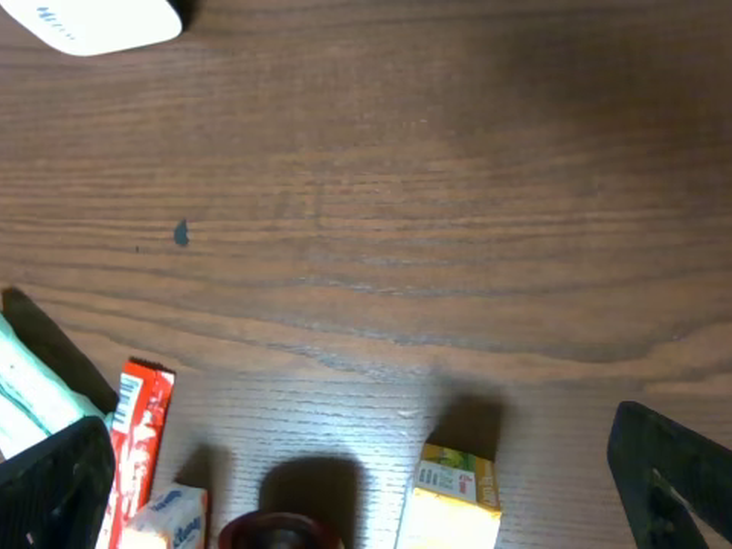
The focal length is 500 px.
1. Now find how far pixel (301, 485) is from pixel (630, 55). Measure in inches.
11.2
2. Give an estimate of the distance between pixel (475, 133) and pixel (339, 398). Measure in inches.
6.3
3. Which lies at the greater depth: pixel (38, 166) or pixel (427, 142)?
pixel (38, 166)
